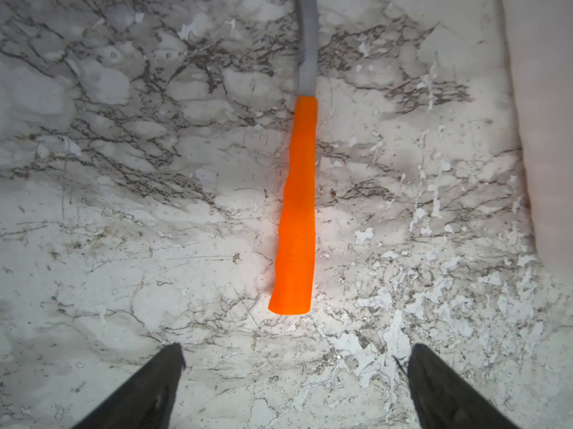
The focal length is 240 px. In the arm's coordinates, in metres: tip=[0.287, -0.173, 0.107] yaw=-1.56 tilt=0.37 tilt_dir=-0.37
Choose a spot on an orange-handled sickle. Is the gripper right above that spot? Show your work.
Orange-handled sickle: pixel (292, 295)
Going straight down, the gripper lands at: (273, 276)
Offset right in the image ≈ 0.013 m
Offset up in the image ≈ -0.012 m
Image right, in the arm's axes = (cos(yaw), sin(yaw)) = (cos(-1.56), sin(-1.56)) = (0.011, -1.000)
Image up, in the arm's axes = (-sin(yaw), cos(yaw)) = (1.000, 0.011)
Move = offset right * image right + offset up * image up = 0.013 * (0.011, -1.000) + (-0.012) * (1.000, 0.011) = (-0.012, -0.013) m
New position = tip + move = (0.287, -0.173) + (-0.012, -0.013) = (0.275, -0.186) m
Distance to move = sqrt((-0.012)^2 + (-0.013)^2) = 0.018 m
Lined up (within 0.02 m)? 0.018 < 0.02, so yes
